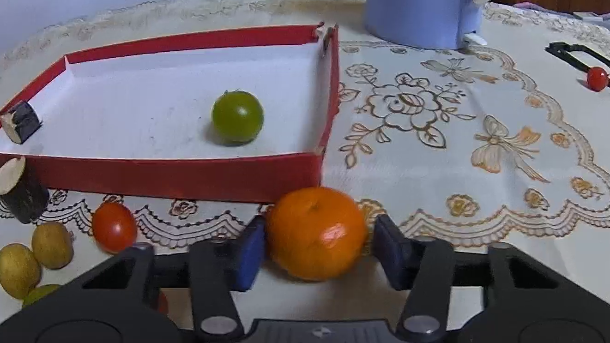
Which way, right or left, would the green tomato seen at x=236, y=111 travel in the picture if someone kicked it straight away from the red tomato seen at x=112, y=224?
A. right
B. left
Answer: A
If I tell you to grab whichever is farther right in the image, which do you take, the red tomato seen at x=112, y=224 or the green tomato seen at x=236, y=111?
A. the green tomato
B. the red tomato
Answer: A
